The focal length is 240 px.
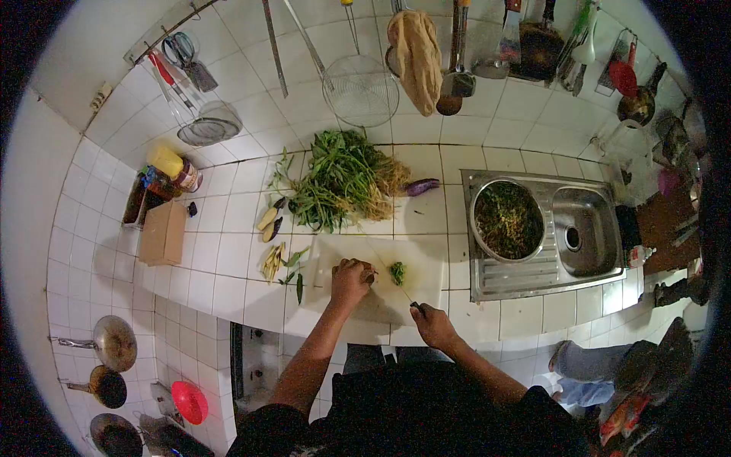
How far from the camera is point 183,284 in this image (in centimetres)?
73.6

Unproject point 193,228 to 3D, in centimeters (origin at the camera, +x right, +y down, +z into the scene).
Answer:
(-68.3, 1.0, 79.8)

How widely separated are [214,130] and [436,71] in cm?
63.5

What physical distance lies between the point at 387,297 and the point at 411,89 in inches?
19.42

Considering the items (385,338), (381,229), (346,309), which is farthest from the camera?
(381,229)

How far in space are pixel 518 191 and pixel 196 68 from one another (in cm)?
95.4

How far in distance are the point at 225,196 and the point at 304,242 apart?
16.24 inches

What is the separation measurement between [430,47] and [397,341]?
667 mm

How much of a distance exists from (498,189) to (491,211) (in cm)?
7.3

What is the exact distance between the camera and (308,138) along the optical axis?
71.7cm

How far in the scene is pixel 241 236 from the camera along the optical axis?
74.7cm

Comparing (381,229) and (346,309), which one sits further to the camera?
(381,229)

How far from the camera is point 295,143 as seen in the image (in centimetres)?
74.3

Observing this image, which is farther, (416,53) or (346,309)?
(346,309)

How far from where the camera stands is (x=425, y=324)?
458 millimetres

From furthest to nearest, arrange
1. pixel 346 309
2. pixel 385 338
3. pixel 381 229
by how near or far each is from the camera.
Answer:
pixel 381 229 > pixel 385 338 > pixel 346 309

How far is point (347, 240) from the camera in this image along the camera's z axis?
0.670m

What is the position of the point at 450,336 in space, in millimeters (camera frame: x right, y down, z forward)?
(190, 231, 428)

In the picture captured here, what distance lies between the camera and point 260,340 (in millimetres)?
1232

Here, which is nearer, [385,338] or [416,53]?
[416,53]

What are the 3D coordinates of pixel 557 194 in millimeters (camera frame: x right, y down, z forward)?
(691, -109, 598)

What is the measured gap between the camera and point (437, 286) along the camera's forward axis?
0.586 metres

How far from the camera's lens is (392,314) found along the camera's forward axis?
0.583 metres
